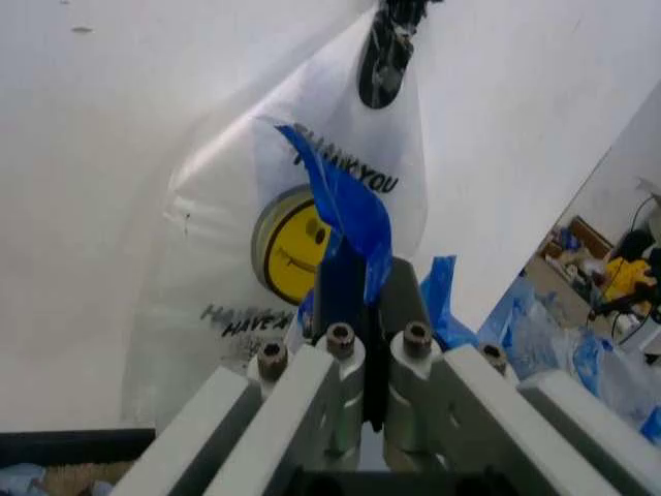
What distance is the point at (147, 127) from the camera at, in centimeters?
30.8 centimeters.
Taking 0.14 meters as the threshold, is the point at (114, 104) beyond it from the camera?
Yep.
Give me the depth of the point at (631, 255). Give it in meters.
3.590 meters.
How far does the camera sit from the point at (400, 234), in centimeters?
44.7 centimeters.
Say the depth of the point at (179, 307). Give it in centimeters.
32.8 centimeters.
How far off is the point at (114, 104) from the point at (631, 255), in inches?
189.3 inches.
